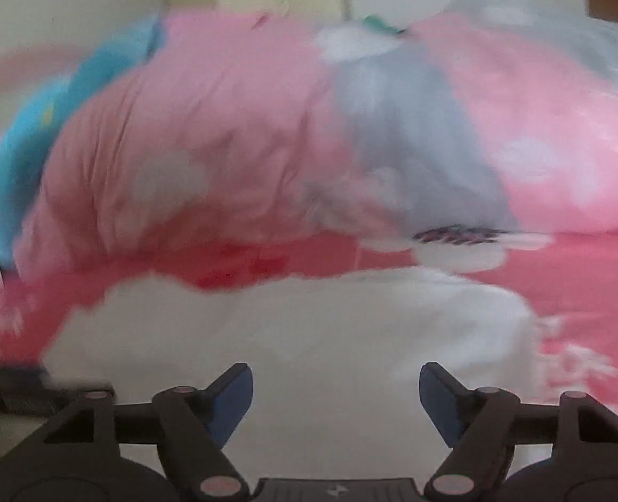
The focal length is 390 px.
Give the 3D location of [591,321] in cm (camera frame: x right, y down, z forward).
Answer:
(22.9, 5.4, 26.2)

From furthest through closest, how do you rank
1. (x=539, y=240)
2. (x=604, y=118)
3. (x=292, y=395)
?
1. (x=539, y=240)
2. (x=604, y=118)
3. (x=292, y=395)

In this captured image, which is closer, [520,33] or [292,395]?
[292,395]

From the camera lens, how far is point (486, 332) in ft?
0.817

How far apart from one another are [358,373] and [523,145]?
0.273 metres

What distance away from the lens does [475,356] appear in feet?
0.768

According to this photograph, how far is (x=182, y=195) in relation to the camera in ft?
1.549

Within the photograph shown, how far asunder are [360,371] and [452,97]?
0.918ft

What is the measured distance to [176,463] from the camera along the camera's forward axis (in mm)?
62

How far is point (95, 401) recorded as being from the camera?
83 mm

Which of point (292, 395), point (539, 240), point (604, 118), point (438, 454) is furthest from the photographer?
point (539, 240)

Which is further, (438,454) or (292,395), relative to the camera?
(292,395)

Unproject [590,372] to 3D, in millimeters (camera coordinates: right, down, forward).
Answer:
(192, 80, 213)

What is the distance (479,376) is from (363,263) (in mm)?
228

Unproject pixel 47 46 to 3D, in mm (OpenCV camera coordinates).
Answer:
(-1052, -829, 1183)

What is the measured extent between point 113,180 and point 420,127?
37.1cm

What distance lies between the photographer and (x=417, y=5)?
6.819ft

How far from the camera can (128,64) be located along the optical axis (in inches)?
18.73

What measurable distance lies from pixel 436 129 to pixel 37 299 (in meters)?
0.544

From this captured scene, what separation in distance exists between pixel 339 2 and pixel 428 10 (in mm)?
646

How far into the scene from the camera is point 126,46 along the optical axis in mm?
477

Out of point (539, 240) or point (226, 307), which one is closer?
point (226, 307)

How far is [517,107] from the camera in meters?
0.345
